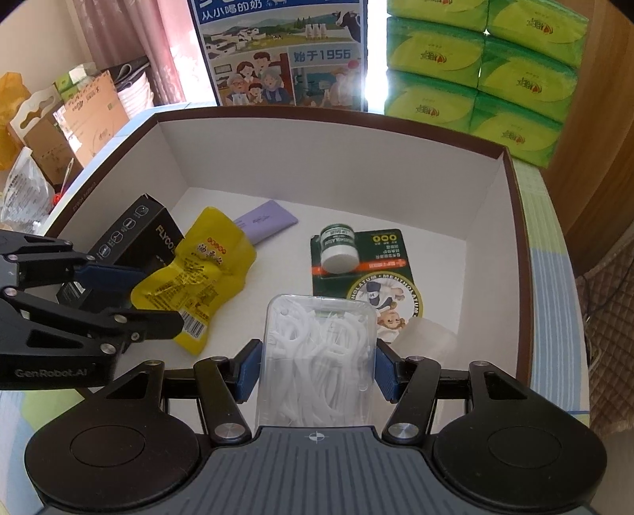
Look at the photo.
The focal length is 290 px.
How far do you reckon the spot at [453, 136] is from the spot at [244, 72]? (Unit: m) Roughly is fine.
0.31 m
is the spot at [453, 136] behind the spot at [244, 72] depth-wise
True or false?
false
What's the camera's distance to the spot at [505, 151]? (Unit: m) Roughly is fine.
0.17 m
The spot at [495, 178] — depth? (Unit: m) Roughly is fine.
0.19 m
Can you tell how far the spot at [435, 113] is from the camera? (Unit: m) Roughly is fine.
0.35 m
